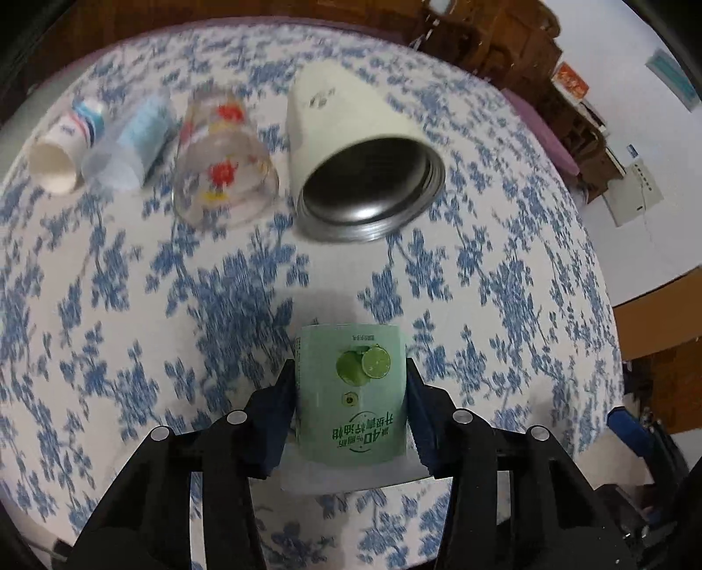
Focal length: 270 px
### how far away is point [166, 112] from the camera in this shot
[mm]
Maybe 139 millimetres.

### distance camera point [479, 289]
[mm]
That's 210 millimetres.

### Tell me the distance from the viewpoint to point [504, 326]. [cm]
Somewhere near 20.6 centimetres.

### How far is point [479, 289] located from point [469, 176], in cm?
Looks like 14.2 centimetres.

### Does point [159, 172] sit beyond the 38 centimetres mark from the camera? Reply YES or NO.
NO

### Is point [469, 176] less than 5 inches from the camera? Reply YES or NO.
NO

